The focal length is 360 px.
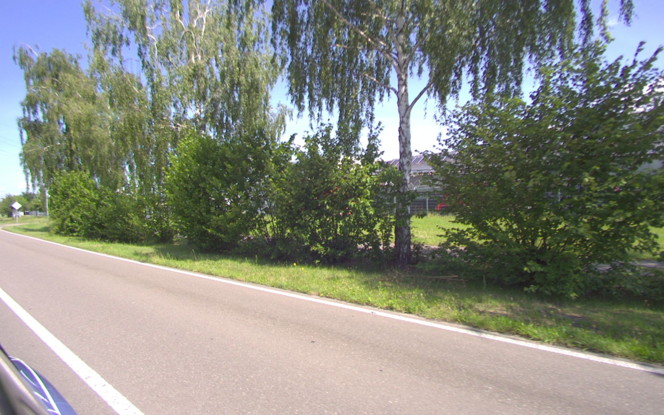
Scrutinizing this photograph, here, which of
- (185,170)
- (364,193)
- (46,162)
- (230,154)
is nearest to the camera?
(364,193)

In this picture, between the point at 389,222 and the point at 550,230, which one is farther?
the point at 389,222

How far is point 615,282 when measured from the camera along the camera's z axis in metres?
5.56

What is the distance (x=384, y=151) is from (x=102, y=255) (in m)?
10.9

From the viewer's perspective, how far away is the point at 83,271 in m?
9.41

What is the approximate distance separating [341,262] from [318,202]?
2.05 m

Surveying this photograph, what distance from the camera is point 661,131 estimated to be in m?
4.79

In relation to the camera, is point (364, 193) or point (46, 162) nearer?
point (364, 193)

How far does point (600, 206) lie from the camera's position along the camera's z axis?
5408mm

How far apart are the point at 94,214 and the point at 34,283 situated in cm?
1255

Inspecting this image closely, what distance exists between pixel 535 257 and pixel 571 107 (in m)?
2.45

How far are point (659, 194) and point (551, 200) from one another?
130 centimetres

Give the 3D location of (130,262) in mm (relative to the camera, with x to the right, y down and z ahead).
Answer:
(-6208, 1656, 11065)

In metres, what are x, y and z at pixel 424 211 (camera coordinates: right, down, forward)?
(2.19, 0.10, 8.53)

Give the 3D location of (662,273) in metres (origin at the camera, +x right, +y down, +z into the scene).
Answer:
(6.94, 1.35, 7.61)

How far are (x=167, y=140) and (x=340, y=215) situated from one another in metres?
9.68

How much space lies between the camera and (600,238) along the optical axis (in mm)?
5538

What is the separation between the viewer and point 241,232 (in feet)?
34.9

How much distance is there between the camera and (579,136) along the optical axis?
16.9 feet

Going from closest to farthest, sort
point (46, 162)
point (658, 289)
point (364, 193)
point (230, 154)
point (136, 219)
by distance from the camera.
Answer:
1. point (658, 289)
2. point (364, 193)
3. point (230, 154)
4. point (136, 219)
5. point (46, 162)

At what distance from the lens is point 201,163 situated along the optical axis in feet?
43.0

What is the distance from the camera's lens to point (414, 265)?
24.5ft

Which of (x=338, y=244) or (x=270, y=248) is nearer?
(x=338, y=244)
